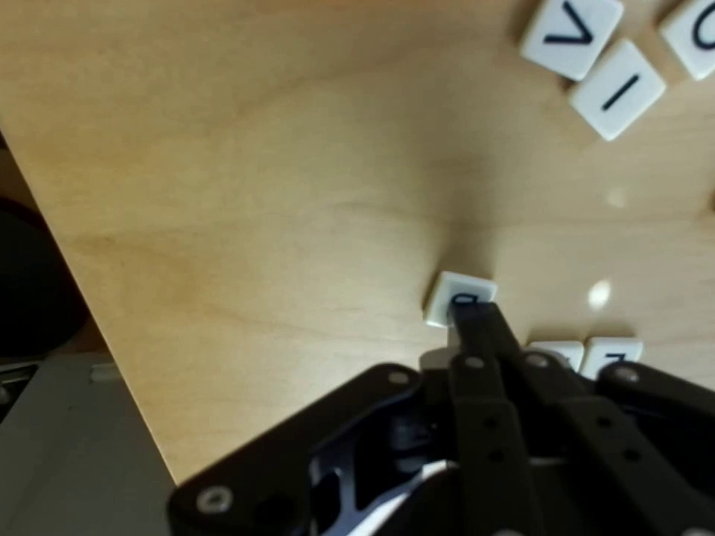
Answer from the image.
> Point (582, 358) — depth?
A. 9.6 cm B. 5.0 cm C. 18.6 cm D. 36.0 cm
C. 18.6 cm
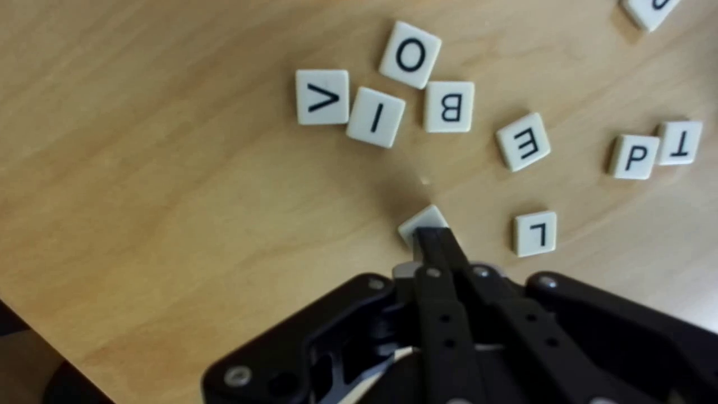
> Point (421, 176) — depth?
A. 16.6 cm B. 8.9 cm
A. 16.6 cm
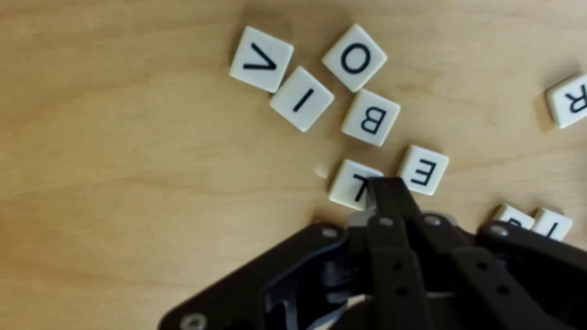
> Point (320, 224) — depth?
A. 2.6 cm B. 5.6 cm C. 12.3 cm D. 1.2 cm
C. 12.3 cm
